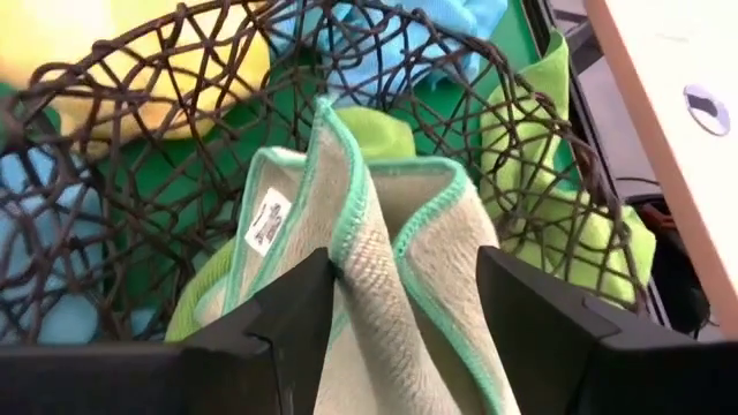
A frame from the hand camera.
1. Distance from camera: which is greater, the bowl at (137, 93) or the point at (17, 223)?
the bowl at (137, 93)
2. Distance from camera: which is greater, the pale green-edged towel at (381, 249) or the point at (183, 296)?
the point at (183, 296)
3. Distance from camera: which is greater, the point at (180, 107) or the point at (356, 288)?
the point at (180, 107)
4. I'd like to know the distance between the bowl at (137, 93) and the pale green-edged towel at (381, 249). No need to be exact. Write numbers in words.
six inches
